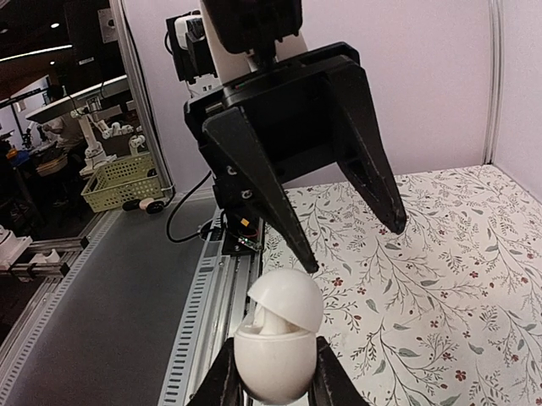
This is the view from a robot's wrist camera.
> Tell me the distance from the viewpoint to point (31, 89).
Around 288.5 cm.
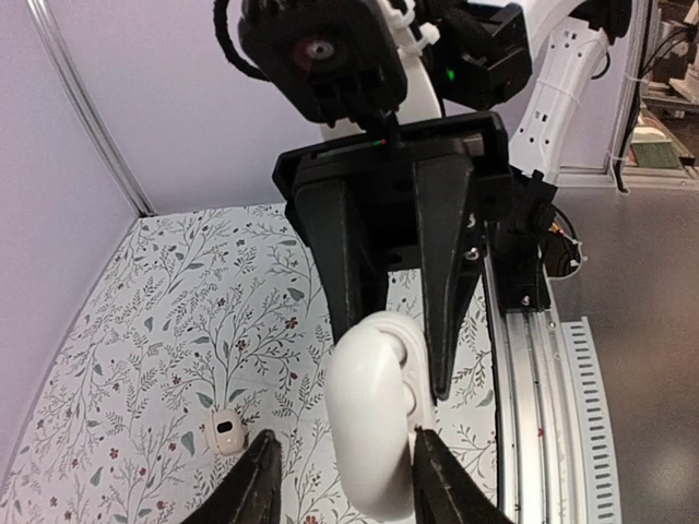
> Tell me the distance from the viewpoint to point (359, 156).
Around 14.1 cm.
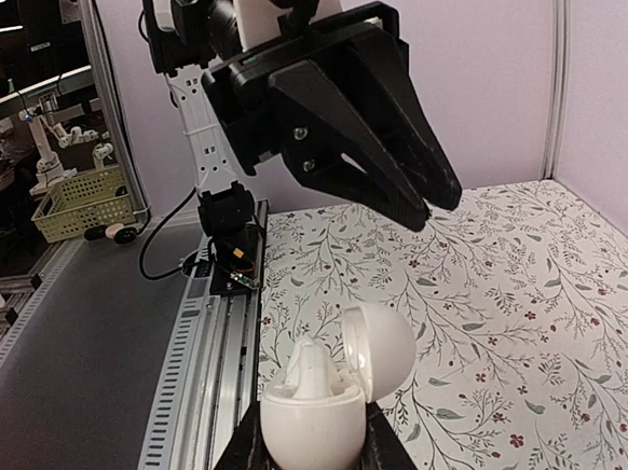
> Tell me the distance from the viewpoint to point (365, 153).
Around 13.0 cm.
